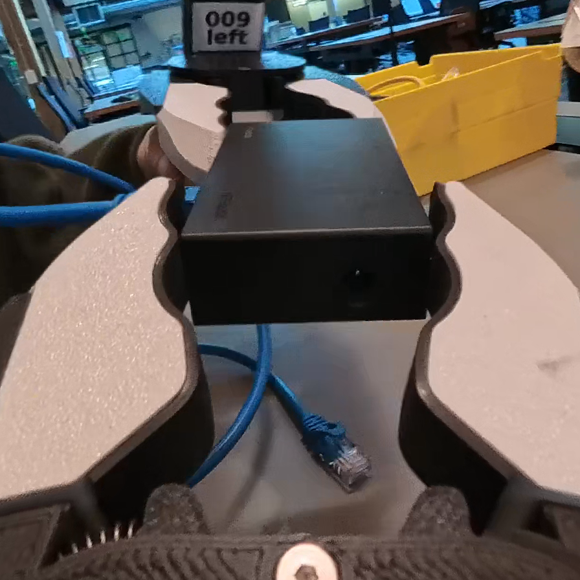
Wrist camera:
Q1. depth from camera for the spot at x=5, y=1
Roughly is fine.
A1. The camera is 439 cm from the spot at x=5, y=1.

Q2. Please tell me whether the spot at x=472, y=501 or the spot at x=112, y=240 is farther from the camera.
A2. the spot at x=112, y=240

Q3. What's the distance from my viewpoint to the spot at x=35, y=446? Roughly is fine.
A3. Somewhere near 7 cm.

Q4. Tell me how far into the scene the spot at x=276, y=253 sits, measured from the camera. Roughly is fine.
A4. Its depth is about 11 cm.

Q5. Can you tell me which is farther away, the spot at x=80, y=467 or the spot at x=406, y=359?
A5. I'd go with the spot at x=406, y=359.

Q6. Compute the norm of the vector from the spot at x=112, y=240 to the spot at x=5, y=1. Roughly is fine.
A6. Estimated: 559 cm.

